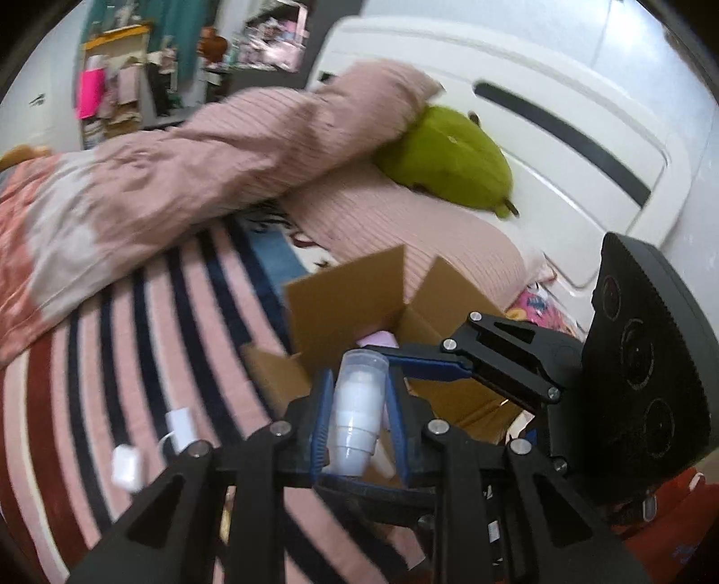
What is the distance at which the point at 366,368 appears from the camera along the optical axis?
0.115 m

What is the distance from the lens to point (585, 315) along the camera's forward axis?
481 mm

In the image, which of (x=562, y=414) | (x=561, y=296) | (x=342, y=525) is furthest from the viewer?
(x=561, y=296)

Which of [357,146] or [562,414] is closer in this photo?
[562,414]

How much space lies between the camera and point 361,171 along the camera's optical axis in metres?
0.566

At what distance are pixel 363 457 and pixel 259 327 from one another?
298 mm

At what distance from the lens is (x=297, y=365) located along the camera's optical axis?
23.0cm

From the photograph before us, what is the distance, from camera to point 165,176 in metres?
0.314

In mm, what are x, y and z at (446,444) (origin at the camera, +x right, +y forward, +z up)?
(25, 67, -39)

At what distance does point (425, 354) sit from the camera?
0.124 metres

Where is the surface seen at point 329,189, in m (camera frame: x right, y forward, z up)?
(-0.057, 0.503, 0.222)

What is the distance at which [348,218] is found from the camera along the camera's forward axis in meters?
0.465

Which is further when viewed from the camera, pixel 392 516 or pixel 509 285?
pixel 509 285

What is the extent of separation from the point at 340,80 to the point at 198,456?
581mm

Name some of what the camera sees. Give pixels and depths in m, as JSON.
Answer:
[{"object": "white pump bottle", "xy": [357, 413], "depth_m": 0.098}, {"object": "striped bedsheet", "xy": [135, 342], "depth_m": 0.281}]

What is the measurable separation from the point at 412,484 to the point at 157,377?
33.3 cm

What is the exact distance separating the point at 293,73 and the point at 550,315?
1380 millimetres

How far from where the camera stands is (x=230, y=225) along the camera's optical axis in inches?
19.06
